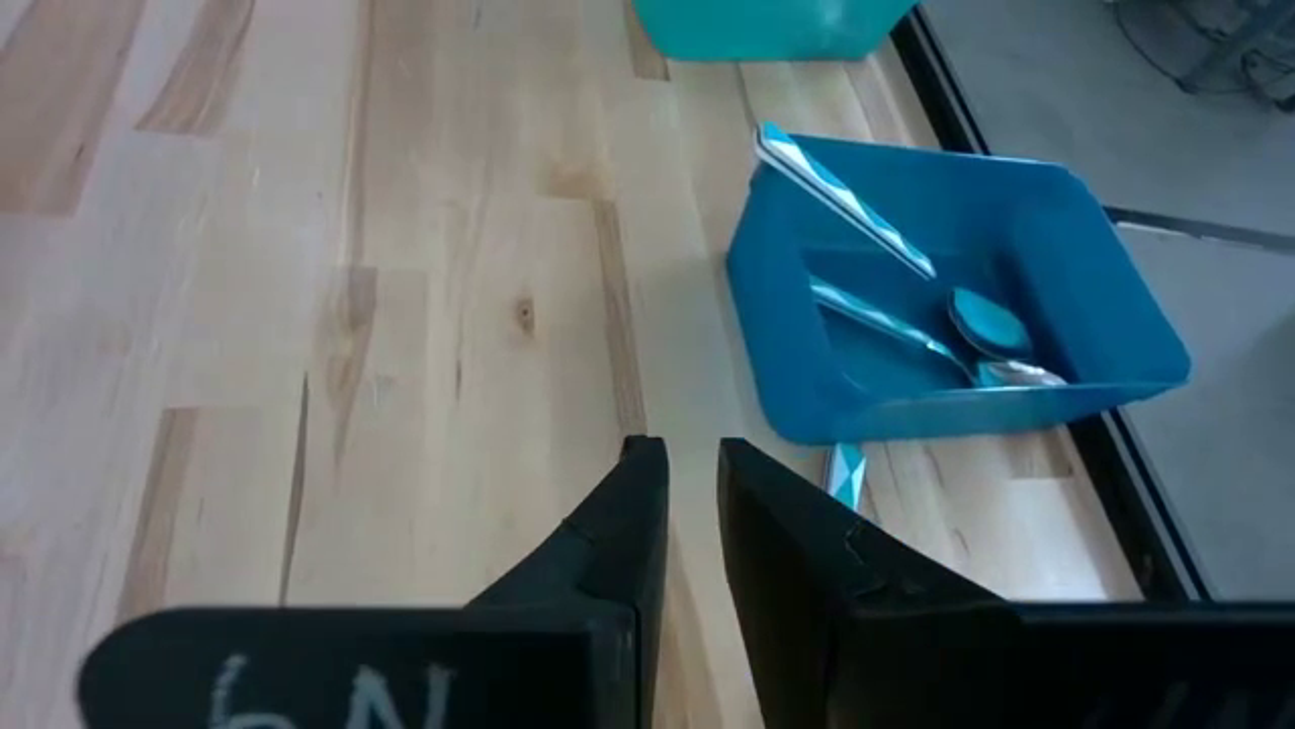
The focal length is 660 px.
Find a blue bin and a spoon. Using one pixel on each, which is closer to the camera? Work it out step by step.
Blue bin: at (1004, 219), depth: about 36.1 cm
Spoon: at (852, 306), depth: about 32.6 cm
Comparison: 32.6 < 36.1
Answer: spoon
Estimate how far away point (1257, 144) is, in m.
2.495
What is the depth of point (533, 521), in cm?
24.3
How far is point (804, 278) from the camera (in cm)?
24.9
